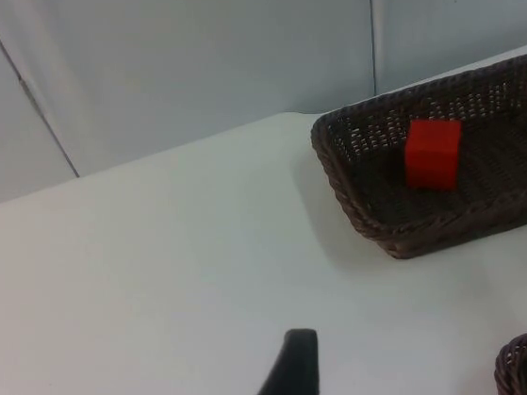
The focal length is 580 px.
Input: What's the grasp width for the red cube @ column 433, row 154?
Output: 4.9 centimeters.
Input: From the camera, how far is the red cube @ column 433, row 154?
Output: 55.5 centimeters.
